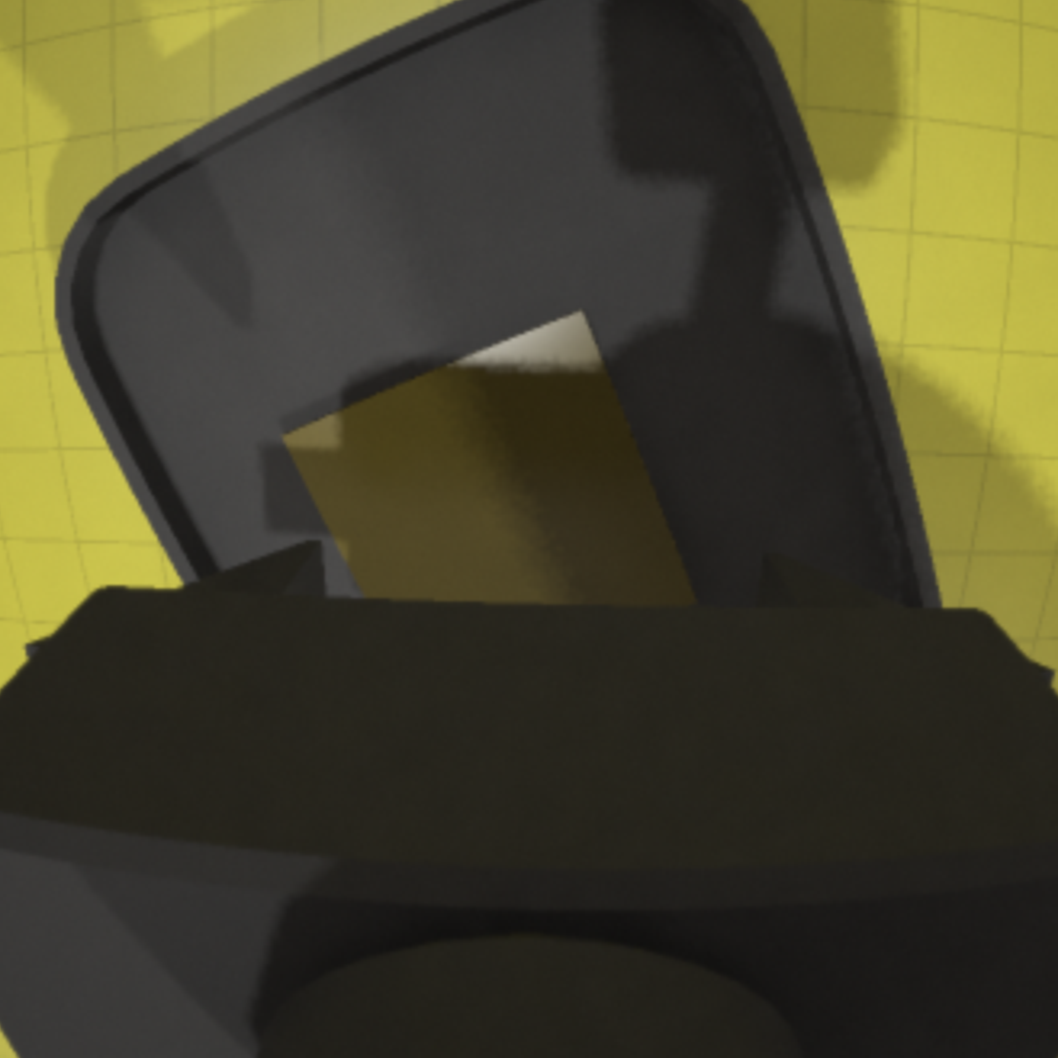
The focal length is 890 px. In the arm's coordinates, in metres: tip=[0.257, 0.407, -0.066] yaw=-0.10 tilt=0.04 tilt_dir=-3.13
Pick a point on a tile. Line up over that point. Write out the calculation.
Tile: at (496, 483)
Spot straight below the gripper: (547, 520)
Error right in the image ≈ -0.010 m
Error up in the image ≈ 0.007 m
Image right, in the arm's axes = (cos(yaw), sin(yaw)) = (cos(-0.10), sin(-0.10)) = (0.995, -0.100)
Image up, in the arm's axes = (-sin(yaw), cos(yaw)) = (0.100, 0.995)
Move = error right · image right + error up · image up = -0.010 · (0.995, -0.100) + 0.007 · (0.100, 0.995) = (-0.009, 0.008) m
New position = tip + move = (0.257, 0.407) + (-0.009, 0.008) = (0.248, 0.415) m
Length of the move = √((-0.009)² + 0.008²) = 0.012 m
Already lined up (within 0.02 m)? 0.012 < 0.02, so yes
